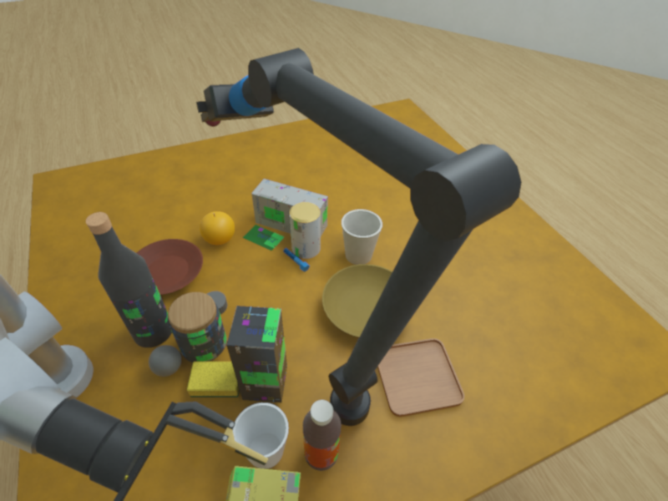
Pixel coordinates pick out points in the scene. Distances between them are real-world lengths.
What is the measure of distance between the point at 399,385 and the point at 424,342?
0.350ft

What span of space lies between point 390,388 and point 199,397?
340 millimetres

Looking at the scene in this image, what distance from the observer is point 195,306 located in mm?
766

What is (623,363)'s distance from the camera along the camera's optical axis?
2.754ft

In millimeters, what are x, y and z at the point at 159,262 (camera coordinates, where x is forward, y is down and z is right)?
(980, 27, -392)

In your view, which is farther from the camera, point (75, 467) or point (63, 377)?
point (63, 377)

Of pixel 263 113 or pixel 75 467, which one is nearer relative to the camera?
pixel 75 467

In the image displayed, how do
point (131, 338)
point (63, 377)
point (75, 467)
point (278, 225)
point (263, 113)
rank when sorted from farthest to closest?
point (278, 225)
point (131, 338)
point (63, 377)
point (263, 113)
point (75, 467)

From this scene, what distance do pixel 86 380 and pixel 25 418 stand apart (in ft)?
1.250

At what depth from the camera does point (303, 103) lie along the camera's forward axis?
1.446 feet

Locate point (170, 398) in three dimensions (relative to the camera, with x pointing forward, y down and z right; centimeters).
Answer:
(76.9, 26.2, -28.8)

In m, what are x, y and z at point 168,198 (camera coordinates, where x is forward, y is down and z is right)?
(1.139, -0.137, -0.434)

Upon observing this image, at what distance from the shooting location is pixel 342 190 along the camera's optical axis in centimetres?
117.8

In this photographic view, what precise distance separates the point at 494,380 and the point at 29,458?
798 mm

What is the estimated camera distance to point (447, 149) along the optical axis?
1.078 feet

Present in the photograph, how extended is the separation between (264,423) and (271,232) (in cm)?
48.0

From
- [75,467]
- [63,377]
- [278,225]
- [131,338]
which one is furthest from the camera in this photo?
[278,225]

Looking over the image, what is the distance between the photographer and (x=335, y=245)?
103.6 centimetres

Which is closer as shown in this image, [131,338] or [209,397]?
[209,397]

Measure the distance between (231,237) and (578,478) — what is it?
1.204 m

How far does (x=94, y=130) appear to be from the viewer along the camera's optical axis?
2.459 m

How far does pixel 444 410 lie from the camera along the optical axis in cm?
76.7

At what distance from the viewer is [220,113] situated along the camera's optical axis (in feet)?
1.918
